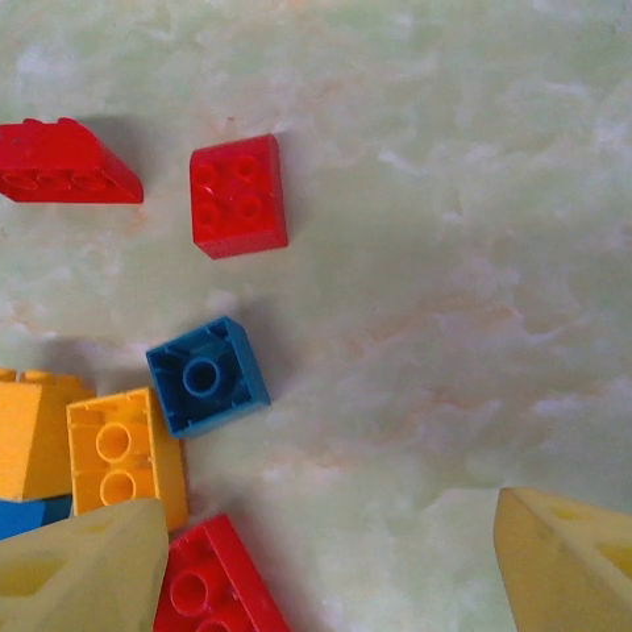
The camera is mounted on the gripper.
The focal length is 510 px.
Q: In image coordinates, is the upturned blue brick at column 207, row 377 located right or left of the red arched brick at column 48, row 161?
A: Right.
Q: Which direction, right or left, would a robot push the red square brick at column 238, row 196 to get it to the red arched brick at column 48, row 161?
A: Left.
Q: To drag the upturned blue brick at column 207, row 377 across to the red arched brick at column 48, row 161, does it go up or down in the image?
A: Up.
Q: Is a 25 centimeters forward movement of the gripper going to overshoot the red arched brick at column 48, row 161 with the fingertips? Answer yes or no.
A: Yes.
